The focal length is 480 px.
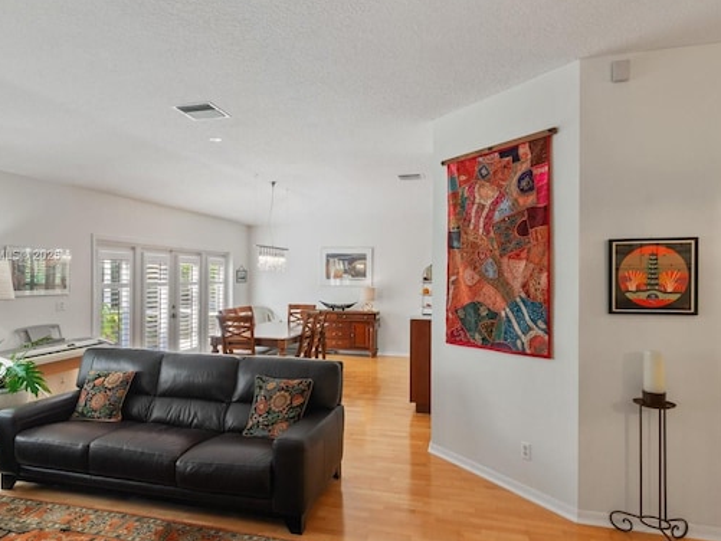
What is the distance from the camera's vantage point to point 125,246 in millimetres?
6616

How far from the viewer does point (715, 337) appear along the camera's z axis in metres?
2.82

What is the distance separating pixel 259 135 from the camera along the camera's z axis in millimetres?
4155

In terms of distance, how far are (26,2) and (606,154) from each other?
3.15 m

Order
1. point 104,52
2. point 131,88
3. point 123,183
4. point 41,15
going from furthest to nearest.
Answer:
point 123,183, point 131,88, point 104,52, point 41,15

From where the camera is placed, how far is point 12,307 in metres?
4.77

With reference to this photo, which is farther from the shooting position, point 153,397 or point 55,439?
point 153,397

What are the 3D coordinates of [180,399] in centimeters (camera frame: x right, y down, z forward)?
(-137, 97, 360)

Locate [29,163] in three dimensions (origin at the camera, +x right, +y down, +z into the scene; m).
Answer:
(-3.28, -1.06, 4.54)

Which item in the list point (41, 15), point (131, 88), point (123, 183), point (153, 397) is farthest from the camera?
point (123, 183)

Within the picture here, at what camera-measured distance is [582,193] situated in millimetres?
2962

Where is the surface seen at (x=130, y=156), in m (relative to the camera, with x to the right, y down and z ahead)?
(-2.27, -1.13, 4.57)

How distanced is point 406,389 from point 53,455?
4156mm

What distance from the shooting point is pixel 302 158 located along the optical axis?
499 centimetres

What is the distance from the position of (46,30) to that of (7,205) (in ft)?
10.9

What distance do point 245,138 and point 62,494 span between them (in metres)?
3.05

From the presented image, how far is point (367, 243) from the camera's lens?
9.10m

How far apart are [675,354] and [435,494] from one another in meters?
1.72

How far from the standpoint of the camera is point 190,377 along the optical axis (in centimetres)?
360

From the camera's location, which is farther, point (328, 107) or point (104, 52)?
point (328, 107)

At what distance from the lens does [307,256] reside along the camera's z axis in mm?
9438

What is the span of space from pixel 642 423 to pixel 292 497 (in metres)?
2.07
